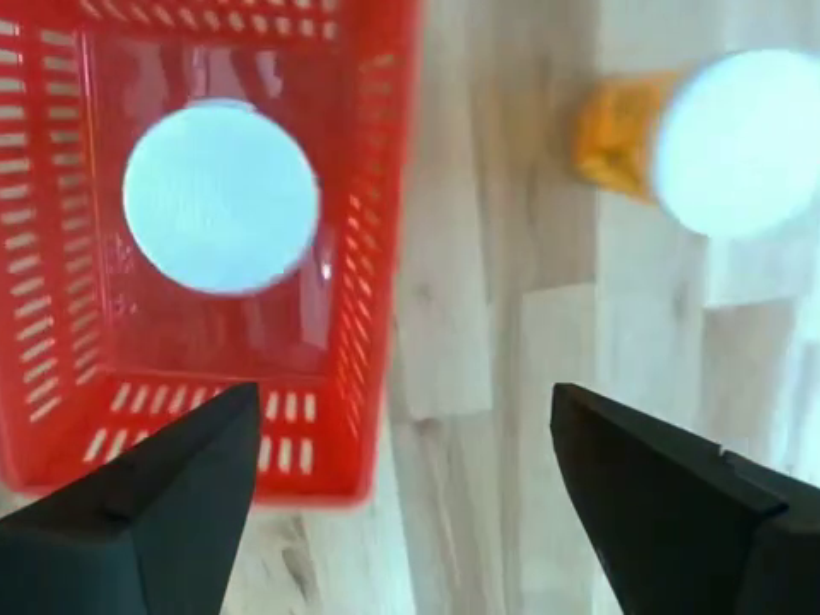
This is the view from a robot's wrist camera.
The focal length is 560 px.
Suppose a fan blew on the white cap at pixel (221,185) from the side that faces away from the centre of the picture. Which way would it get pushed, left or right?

Right.

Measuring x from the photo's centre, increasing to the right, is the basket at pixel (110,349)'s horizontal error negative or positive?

Negative.

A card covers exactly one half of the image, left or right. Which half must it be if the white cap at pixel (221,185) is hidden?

Left.

